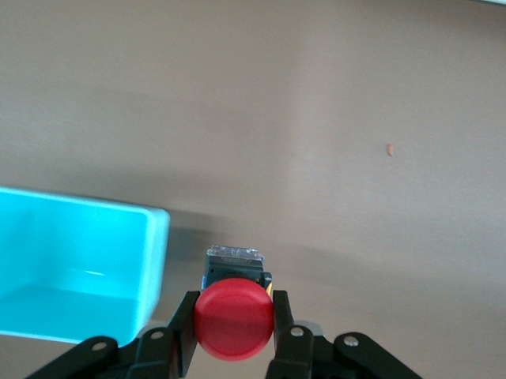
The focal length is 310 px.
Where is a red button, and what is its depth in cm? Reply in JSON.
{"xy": [232, 320], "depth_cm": 13.8}
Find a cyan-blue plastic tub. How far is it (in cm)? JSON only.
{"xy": [81, 260], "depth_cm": 29.6}
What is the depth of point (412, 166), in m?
0.30
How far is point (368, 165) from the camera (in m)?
0.30
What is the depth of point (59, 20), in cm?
29.0
